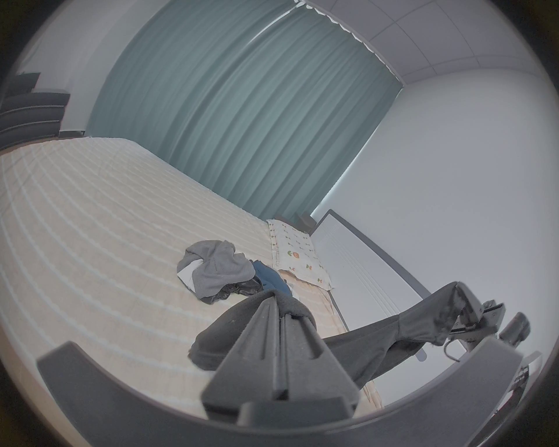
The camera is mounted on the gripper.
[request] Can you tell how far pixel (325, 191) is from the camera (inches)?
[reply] About 67.2 inches from the camera.
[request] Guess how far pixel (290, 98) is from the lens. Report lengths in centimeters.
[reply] It's roughly 124.7 centimeters from the lens.
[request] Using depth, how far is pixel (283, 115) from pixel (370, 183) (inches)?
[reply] They're about 41.6 inches apart.
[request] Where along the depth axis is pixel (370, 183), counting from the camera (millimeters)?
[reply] I'd estimate 1143 millimeters.
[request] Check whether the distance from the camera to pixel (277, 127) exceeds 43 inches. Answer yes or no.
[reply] yes
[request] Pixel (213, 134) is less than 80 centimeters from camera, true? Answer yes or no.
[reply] no
